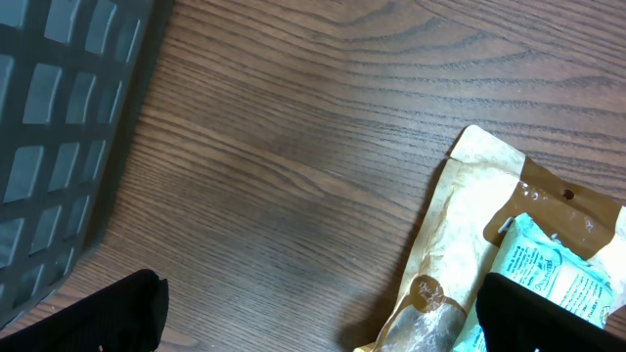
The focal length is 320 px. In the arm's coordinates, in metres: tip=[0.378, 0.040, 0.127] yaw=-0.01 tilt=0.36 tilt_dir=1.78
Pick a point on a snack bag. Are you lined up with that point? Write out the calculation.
Snack bag: at (494, 186)
Where the gripper would land: (328, 206)
Gap right in the image ≈ 0.106 m
Gap up in the image ≈ 0.019 m
Image right, in the arm's axes = (cos(yaw), sin(yaw)) = (cos(-0.01), sin(-0.01)) = (1.000, -0.010)
Image up, in the arm's axes = (-sin(yaw), cos(yaw)) = (0.010, 1.000)
Move = gap right · image right + gap up · image up = 0.106 · (1.000, -0.010) + 0.019 · (0.010, 1.000) = (0.106, 0.018) m
New position = tip + move = (0.378, 0.040) + (0.106, 0.018) = (0.484, 0.058) m
Length of the move = √(0.106² + 0.018²) = 0.108 m
Lined up (within 0.02 m)? 0.108 ≥ 0.02, so no
